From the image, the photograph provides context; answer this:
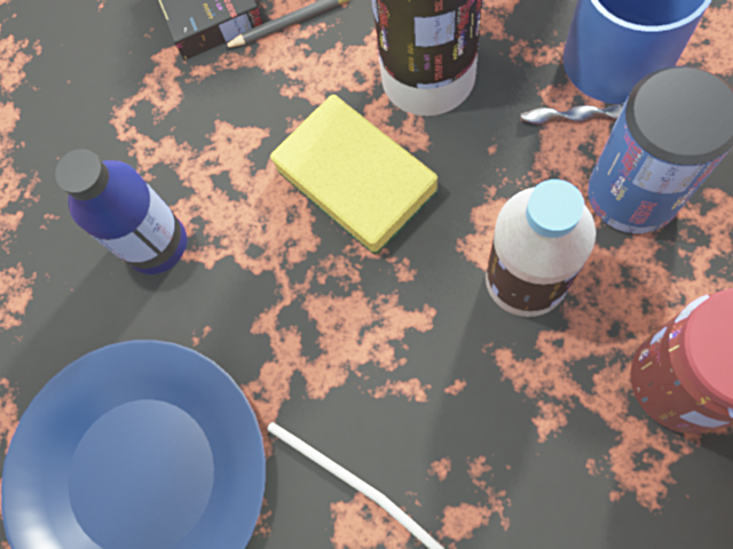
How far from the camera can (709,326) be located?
409mm

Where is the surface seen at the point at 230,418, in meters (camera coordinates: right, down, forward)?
(-0.097, 0.102, 0.516)

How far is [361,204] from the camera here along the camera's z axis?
0.542m

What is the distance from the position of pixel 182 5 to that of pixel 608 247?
15.68 inches

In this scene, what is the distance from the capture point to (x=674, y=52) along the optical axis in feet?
1.715

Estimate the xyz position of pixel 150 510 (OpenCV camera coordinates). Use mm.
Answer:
(-153, 168, 512)

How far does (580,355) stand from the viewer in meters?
0.523

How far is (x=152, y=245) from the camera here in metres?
0.527

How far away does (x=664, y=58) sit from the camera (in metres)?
0.526

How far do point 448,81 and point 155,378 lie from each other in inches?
12.20

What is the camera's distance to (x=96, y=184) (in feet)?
1.481

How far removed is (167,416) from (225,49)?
1.036 feet

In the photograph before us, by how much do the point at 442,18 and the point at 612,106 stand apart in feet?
0.565

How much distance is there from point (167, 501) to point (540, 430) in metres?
0.266

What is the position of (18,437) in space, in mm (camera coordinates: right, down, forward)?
(-252, 119, 519)

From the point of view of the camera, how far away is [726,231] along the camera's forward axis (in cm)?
54.1

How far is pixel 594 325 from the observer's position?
20.81 inches
